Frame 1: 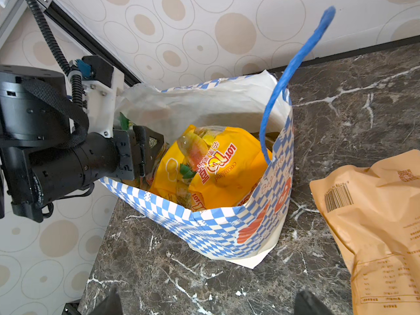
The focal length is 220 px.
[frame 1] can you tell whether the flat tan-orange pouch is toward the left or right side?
right

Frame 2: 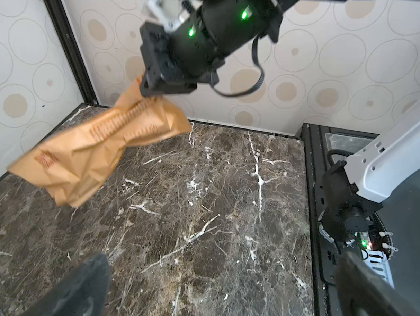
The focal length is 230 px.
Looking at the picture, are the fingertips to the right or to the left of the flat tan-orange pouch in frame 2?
right

